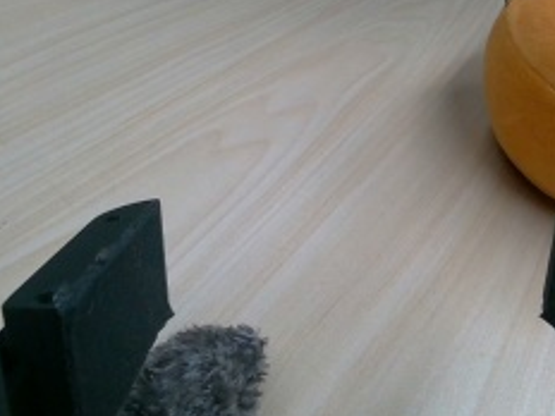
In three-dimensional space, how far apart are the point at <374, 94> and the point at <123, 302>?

approximately 0.227 meters

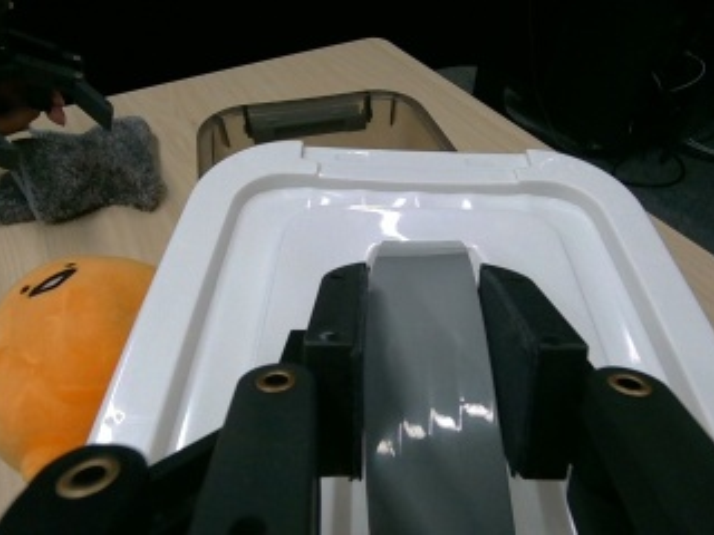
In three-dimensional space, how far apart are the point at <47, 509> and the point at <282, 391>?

approximately 0.028 meters

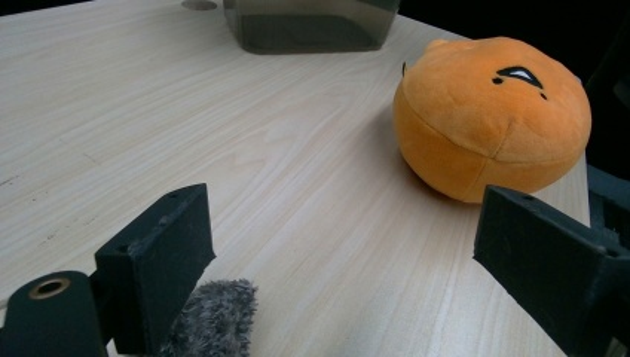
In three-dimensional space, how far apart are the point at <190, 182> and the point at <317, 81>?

approximately 0.188 meters

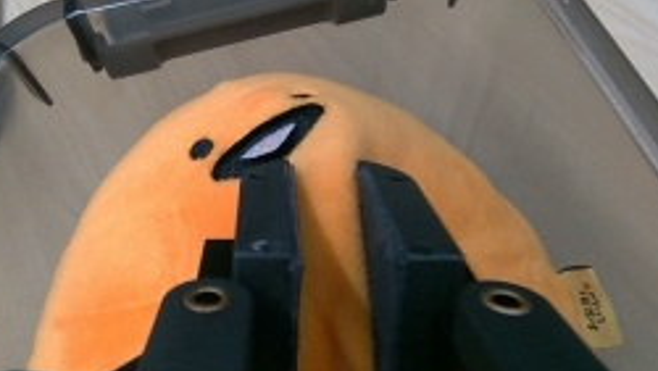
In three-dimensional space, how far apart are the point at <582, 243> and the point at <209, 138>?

approximately 0.105 meters

